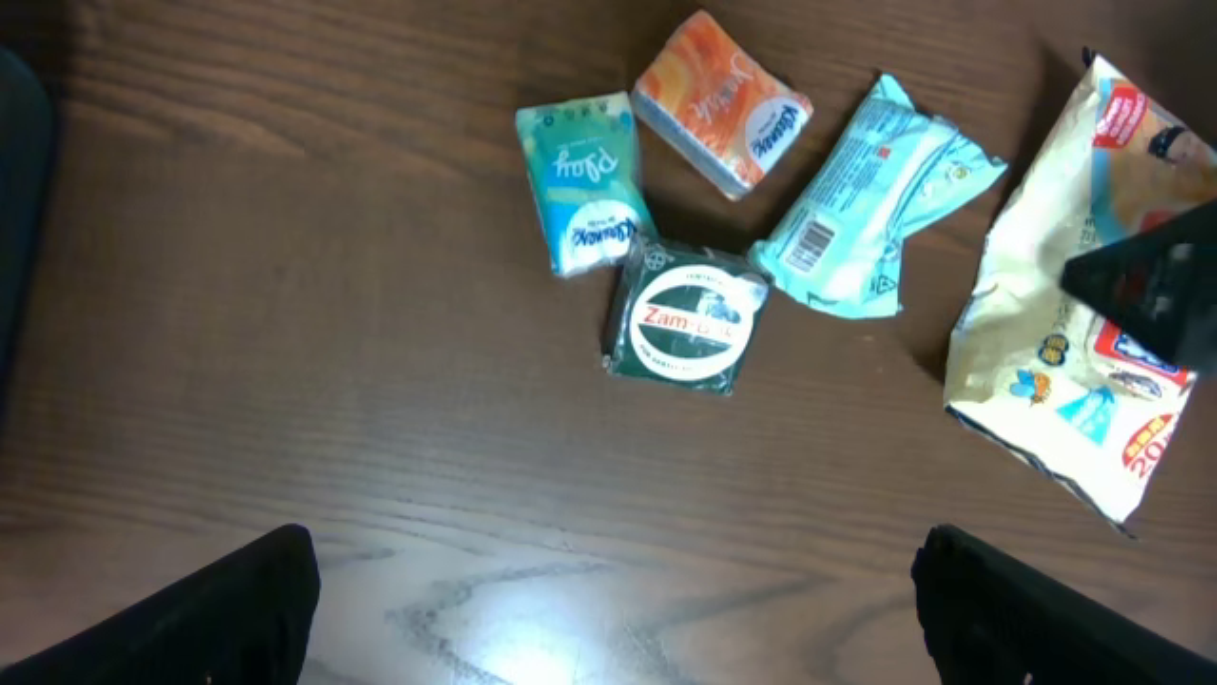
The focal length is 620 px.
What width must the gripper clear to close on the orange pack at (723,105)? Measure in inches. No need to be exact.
3 inches
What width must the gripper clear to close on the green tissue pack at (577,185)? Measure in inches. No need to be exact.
2 inches
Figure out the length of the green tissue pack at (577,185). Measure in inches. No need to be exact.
3 inches
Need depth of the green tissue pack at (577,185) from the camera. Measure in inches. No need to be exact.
11 inches
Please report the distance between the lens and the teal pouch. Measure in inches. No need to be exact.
11 inches
